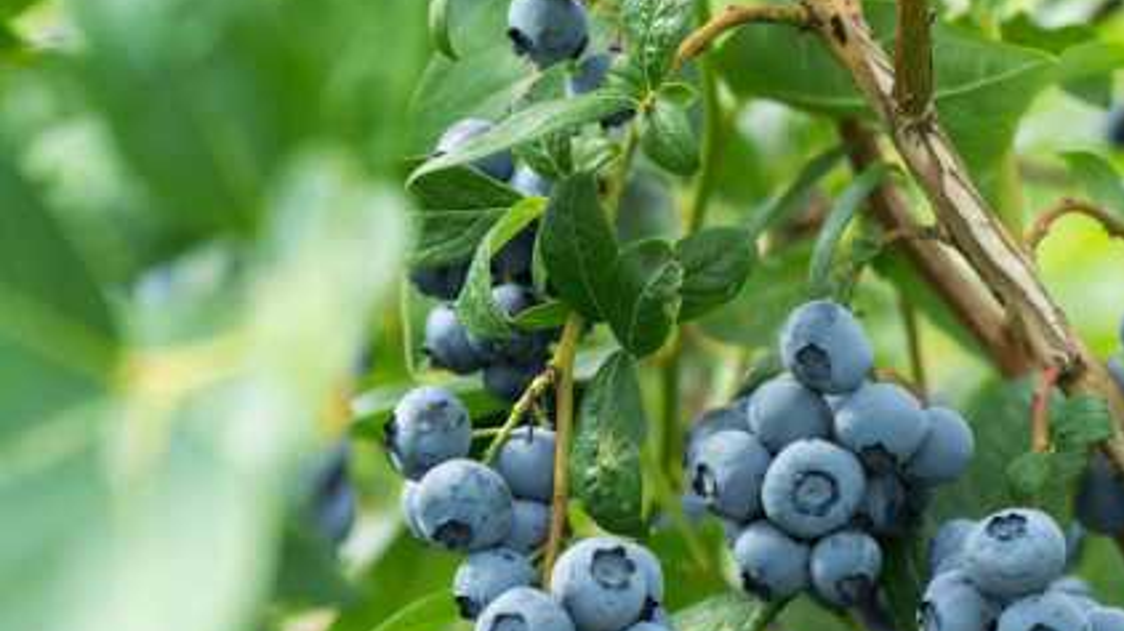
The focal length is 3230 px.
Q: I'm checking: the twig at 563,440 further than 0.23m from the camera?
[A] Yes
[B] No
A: [A] Yes
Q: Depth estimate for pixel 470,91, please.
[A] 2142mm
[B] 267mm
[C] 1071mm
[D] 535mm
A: [D] 535mm
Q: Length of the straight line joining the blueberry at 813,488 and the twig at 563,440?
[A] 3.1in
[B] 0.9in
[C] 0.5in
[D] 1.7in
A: [D] 1.7in
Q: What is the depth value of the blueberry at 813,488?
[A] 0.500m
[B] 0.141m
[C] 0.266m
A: [A] 0.500m
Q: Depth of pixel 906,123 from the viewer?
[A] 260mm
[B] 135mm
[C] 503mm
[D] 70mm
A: [C] 503mm
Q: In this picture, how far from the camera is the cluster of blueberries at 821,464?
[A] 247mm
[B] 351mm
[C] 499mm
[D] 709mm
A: [C] 499mm
